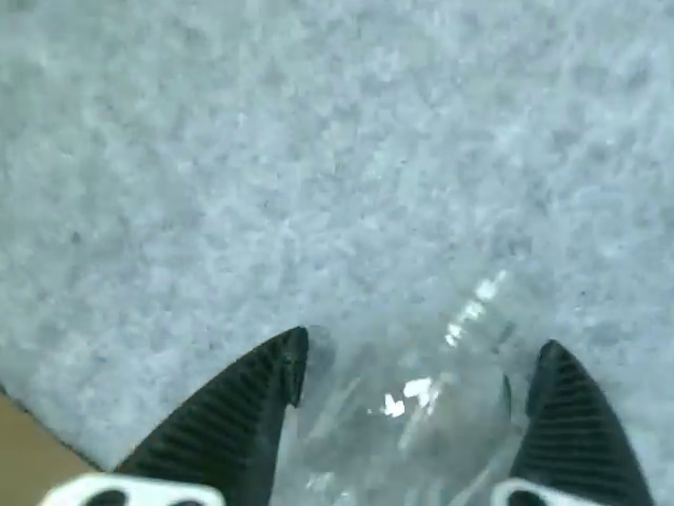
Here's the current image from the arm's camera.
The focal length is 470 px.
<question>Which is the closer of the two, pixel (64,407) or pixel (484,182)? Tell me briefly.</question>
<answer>Pixel (484,182), by the look of it.</answer>
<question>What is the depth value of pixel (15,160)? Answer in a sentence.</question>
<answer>It's 11.3 centimetres away.</answer>
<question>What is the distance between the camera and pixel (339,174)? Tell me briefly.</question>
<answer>10.9 centimetres from the camera.</answer>
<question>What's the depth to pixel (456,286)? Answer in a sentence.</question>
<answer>It's 11.7 centimetres away.</answer>
